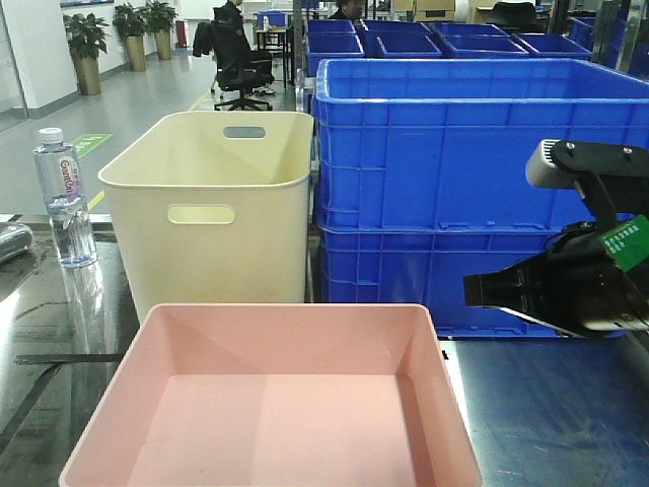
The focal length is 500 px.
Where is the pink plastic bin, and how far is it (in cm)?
(292, 395), 58.9 cm
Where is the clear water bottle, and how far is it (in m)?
(60, 165), 0.790 m
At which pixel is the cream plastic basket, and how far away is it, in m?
(203, 210), 0.947 m
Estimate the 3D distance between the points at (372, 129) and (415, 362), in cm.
28.1
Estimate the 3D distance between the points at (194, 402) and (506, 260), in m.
0.422
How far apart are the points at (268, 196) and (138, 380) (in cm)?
24.0
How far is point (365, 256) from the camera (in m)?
0.638
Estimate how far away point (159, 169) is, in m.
0.800
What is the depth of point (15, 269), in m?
0.857
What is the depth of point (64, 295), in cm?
78.8
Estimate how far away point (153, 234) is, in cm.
59.4
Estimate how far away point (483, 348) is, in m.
0.676
